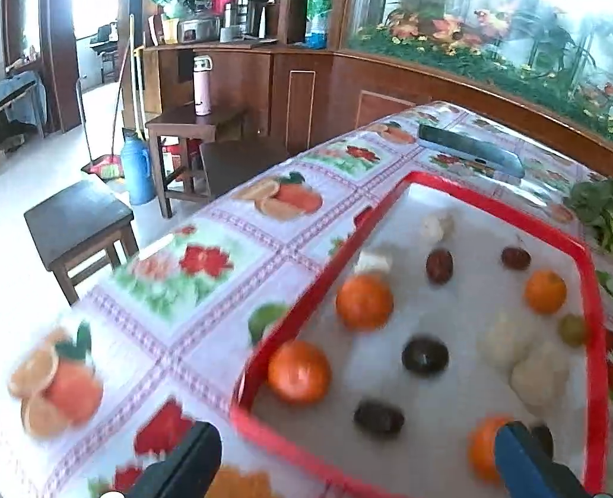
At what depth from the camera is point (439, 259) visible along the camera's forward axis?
263mm

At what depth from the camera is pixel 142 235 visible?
1.53 m

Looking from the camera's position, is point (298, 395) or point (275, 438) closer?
point (275, 438)

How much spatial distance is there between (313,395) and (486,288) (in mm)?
174

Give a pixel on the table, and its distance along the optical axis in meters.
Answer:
(183, 294), 0.239 meters

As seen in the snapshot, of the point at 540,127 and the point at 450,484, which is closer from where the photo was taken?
the point at 450,484

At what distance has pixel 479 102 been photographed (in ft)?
3.74

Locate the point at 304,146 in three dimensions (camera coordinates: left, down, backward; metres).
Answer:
(0.020, -0.463, -1.604)

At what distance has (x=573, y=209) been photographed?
402mm

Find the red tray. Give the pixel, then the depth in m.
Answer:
[596, 364], 0.184 m

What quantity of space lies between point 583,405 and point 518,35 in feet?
4.46

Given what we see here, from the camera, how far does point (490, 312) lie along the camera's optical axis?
0.802 feet

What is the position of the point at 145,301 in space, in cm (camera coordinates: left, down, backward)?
(11.1, 3.1, -23.0)

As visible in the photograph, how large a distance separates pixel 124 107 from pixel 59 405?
7.364ft

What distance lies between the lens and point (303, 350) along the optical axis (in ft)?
0.59

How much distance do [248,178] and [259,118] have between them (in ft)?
2.09

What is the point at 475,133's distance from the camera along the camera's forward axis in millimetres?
564

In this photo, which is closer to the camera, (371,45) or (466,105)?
(466,105)

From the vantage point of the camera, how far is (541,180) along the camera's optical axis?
0.47m
